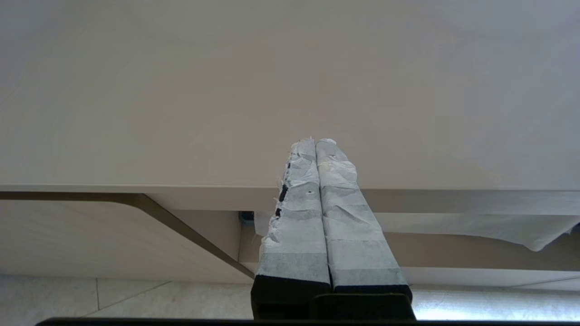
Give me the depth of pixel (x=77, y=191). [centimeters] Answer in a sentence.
In this image, the depth of pixel (x=77, y=191) is roughly 22.9 cm.

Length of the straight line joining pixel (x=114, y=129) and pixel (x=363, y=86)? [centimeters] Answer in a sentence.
In the real scene, pixel (x=114, y=129) and pixel (x=363, y=86) are separated by 21.5 cm, point to point.

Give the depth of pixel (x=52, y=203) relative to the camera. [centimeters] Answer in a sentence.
The camera sees pixel (x=52, y=203) at a depth of 23.9 cm.

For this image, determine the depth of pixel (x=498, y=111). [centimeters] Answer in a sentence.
Pixel (x=498, y=111) appears at a camera distance of 23.5 cm.

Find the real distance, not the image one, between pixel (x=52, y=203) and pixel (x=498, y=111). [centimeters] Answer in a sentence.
The 3D distance between pixel (x=52, y=203) and pixel (x=498, y=111) comes to 37.1 cm.

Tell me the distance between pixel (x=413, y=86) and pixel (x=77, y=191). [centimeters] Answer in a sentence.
The distance separating pixel (x=413, y=86) and pixel (x=77, y=191) is roughly 28.8 cm.

